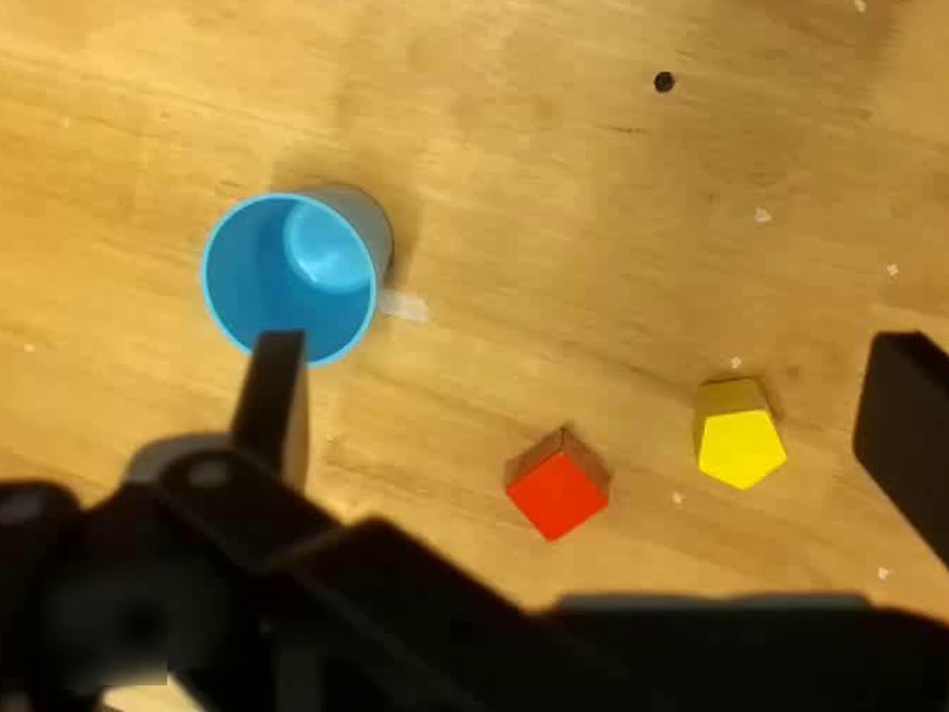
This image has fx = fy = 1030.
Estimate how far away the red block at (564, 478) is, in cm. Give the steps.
Real span ≈ 4.8 cm
Endpoints: (521, 511), (599, 453)
Span in the image = √((599 − 521)² + (511 − 453)²) = 97 px
Depth = focal length × real span ÷ span in the image = 1030 × 4.8 ÷ 97 = 51.0 cm
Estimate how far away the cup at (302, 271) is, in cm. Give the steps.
Real span ≈ 8.6 cm
Endpoints: (204, 251), (381, 288)
Span in the image = √((381 − 204)² + (288 − 251)²) = 181 px
Depth = focal length × real span ÷ span in the image = 1030 × 8.6 ÷ 181 = 48.9 cm
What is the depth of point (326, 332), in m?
0.483
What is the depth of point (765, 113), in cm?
45.6
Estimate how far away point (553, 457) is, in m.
0.494
